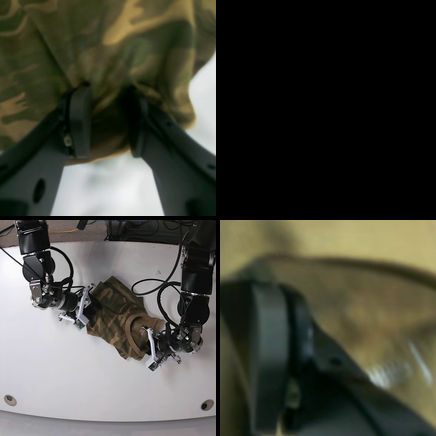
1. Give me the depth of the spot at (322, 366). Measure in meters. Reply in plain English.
About 0.083 metres from the camera.
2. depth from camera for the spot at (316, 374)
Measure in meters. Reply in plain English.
Looks like 0.084 metres.
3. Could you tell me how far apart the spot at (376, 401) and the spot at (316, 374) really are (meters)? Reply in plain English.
It's about 0.016 metres.
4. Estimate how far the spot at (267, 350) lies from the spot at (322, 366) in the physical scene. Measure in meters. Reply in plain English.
About 0.014 metres, straight-line.
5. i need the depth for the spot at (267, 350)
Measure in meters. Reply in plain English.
0.085 metres, roughly.
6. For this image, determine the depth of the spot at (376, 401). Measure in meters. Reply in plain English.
The spot at (376, 401) sits about 0.075 metres away.
